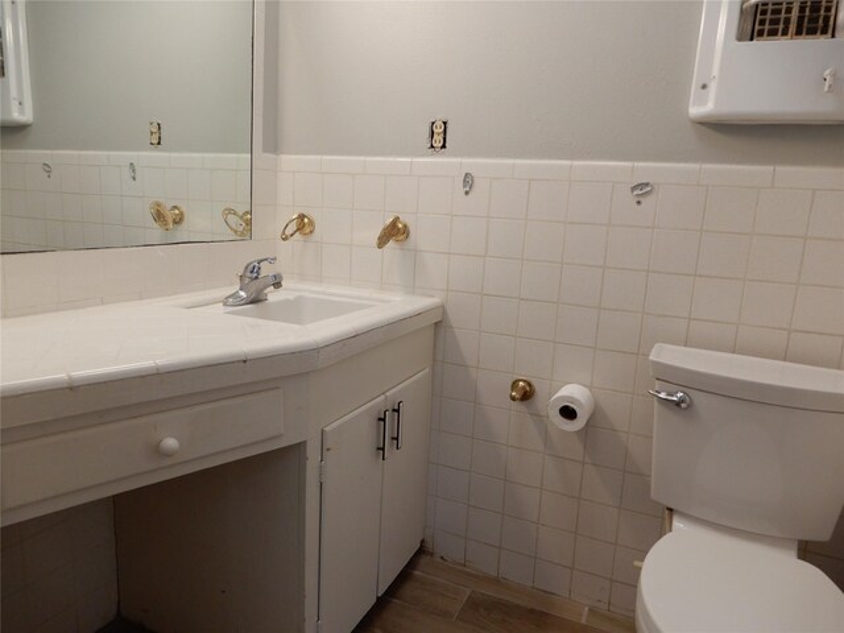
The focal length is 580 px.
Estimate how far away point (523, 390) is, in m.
1.63
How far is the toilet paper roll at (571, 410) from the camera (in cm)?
149.4
